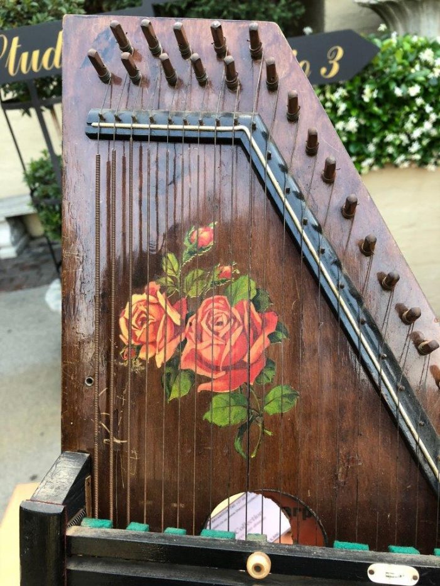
The tuning pin @ (x=219, y=39): how wide?
0.7 cm.
The sound hole @ (x=268, y=518), length end to end?
1. 3.4 cm
2. 6.8 cm
3. 13.7 cm
2
Calculate the distance from the tuning pin @ (x=219, y=39) to the sound hole @ (x=268, y=518).
1. 29.6 cm
2. 48.6 cm
3. 79.9 cm
4. 131.4 cm
1
